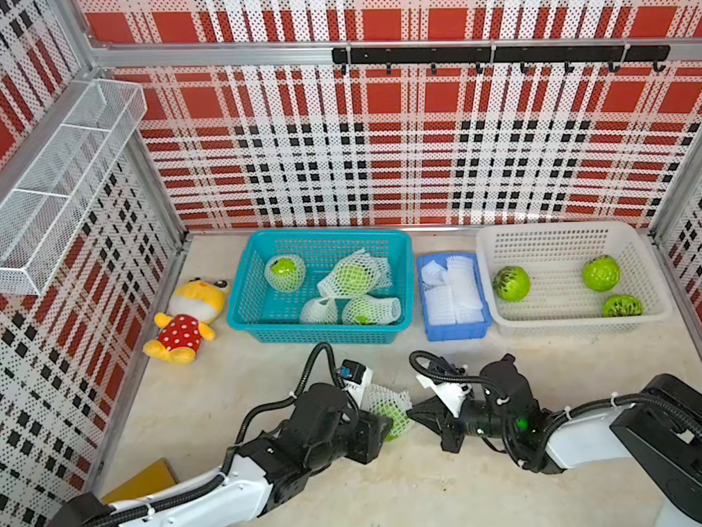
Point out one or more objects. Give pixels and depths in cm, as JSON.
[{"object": "yellow red plush toy", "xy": [199, 301], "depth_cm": 101.4}, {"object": "teal plastic basket", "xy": [328, 285], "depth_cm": 100.0}, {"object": "white perforated plastic basket", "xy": [569, 301], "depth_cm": 109.8}]
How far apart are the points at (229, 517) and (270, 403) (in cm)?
15.3
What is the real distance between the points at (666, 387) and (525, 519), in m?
0.408
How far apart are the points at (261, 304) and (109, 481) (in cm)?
41.3
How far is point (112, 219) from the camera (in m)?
1.010
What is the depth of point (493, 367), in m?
0.755
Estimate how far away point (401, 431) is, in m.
0.866
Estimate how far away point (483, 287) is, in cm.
100.2
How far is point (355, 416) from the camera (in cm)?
77.3
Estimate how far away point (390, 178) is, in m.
1.173
